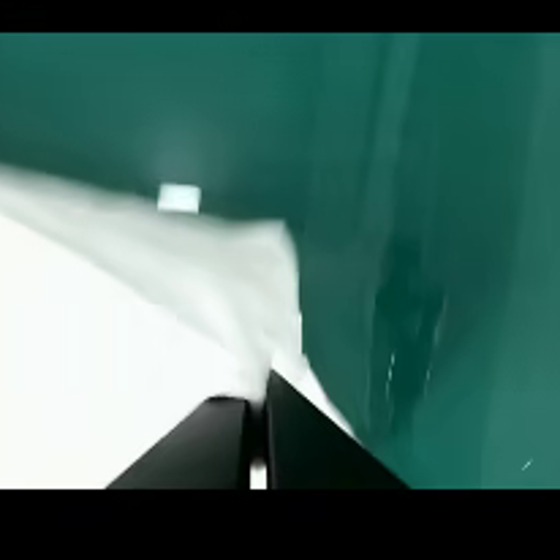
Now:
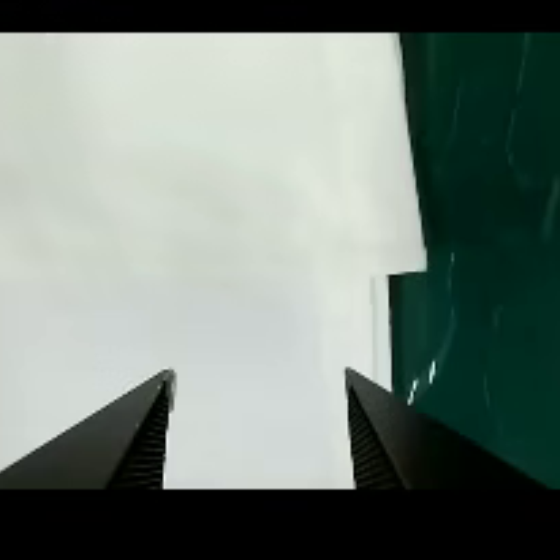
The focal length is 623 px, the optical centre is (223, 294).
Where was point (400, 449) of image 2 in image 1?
on the gripper
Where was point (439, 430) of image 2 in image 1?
on the gripper
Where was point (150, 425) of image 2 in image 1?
on the gripper
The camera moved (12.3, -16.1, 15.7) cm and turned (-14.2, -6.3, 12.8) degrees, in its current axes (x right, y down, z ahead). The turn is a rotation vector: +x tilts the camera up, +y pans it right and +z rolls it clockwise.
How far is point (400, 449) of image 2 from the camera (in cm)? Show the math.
Same point in image 1: it moves with the camera, so can't triangulate
Depth ≈ 13.3 cm
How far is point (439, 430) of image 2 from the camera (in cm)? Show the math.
Same point in image 1: it moves with the camera, so can't triangulate
Depth ≈ 13.0 cm
